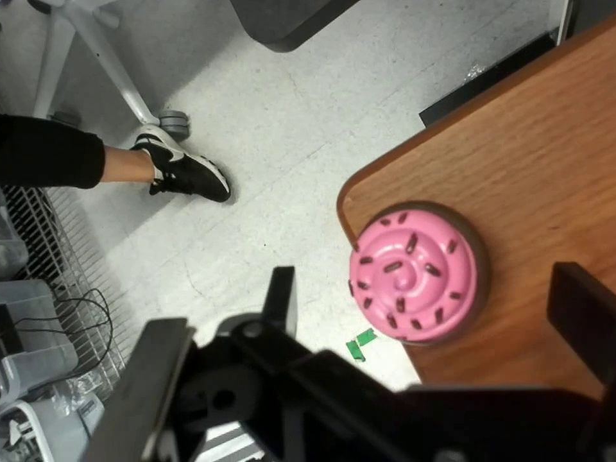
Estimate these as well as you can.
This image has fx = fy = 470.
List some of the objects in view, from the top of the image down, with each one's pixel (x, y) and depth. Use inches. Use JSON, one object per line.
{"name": "white office chair", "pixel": [67, 18], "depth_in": 40.3}
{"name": "black sneaker", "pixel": [181, 171], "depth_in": 39.2}
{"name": "white wire rack", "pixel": [65, 253], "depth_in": 49.0}

